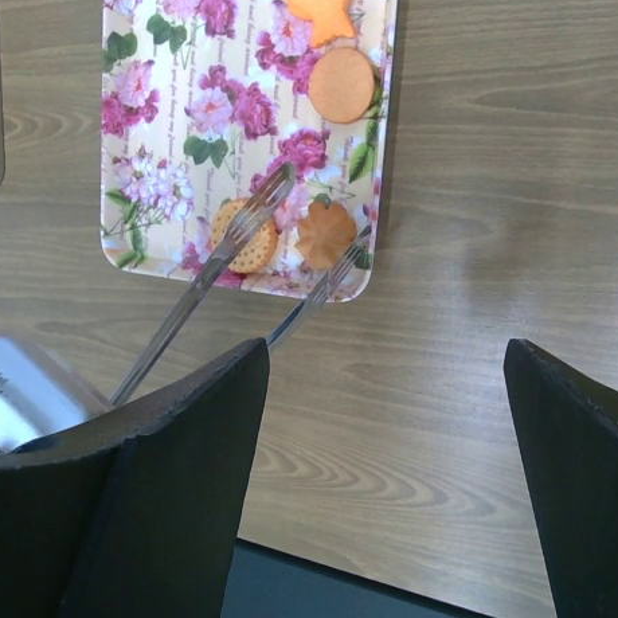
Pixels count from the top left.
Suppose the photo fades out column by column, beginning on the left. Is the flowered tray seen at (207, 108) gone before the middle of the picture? Yes
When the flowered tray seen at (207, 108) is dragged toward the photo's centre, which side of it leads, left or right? Right
